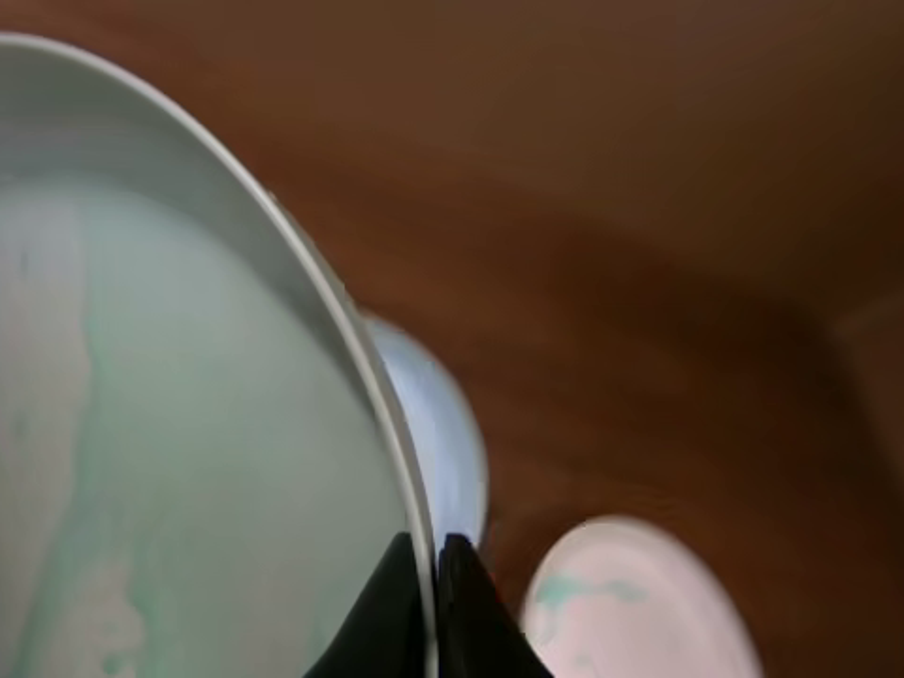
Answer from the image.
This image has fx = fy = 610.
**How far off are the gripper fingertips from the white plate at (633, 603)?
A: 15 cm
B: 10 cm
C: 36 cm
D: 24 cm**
C

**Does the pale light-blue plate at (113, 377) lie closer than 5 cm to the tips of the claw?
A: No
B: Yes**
A

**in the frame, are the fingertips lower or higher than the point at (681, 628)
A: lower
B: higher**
B

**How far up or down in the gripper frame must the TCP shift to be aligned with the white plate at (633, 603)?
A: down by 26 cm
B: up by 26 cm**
A

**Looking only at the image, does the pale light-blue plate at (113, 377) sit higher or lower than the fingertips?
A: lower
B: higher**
B

